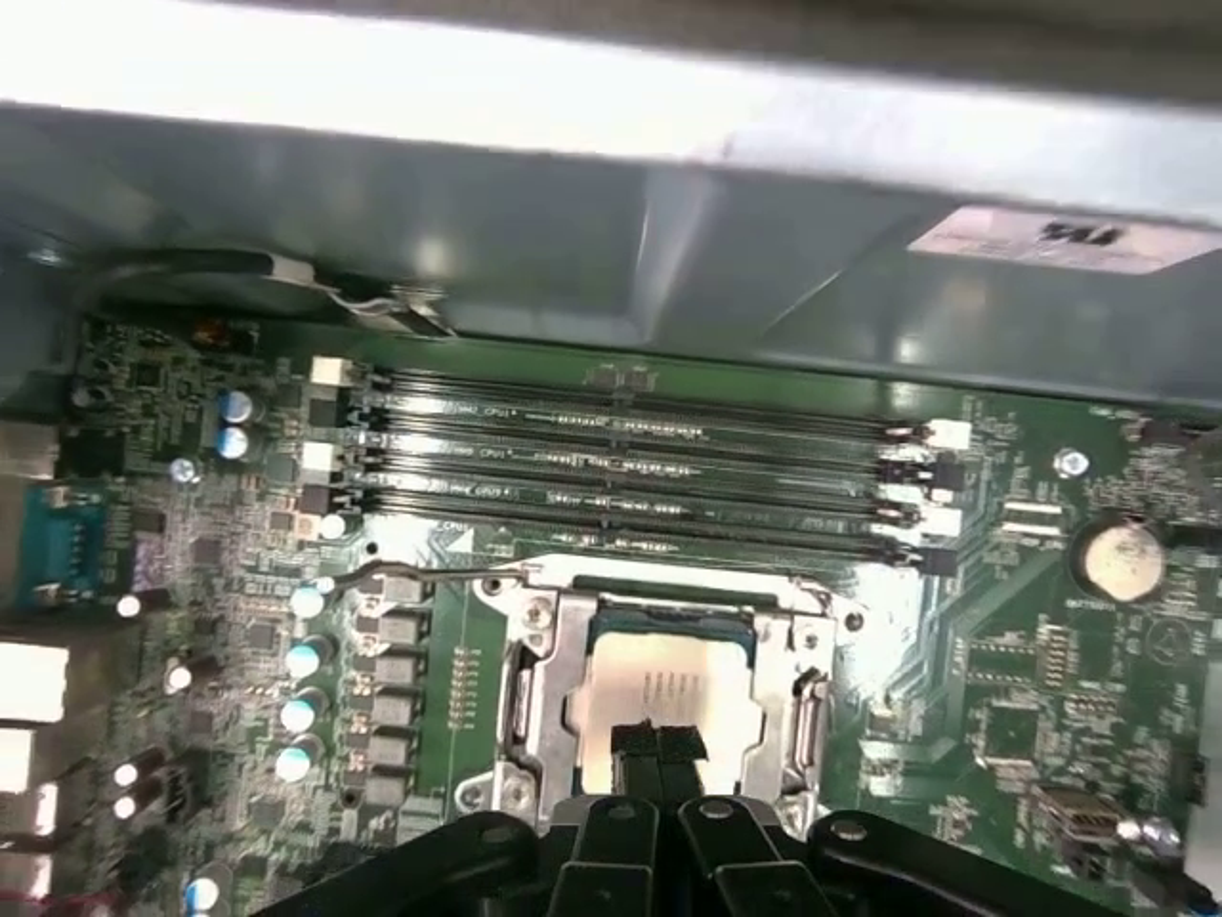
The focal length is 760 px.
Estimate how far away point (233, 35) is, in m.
0.046
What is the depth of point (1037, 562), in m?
0.200
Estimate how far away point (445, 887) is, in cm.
9.6
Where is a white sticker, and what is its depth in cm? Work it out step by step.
Location: (1054, 239)
Endpoints: (934, 229), (1200, 254)
Span in the image = √((1200 - 934)² + (254 - 229)²) = 267 px
Real span ≈ 3.0 cm
Distance from the camera = focal length · real span / span in the image = 760 · 3.0 / 267 = 8.5 cm
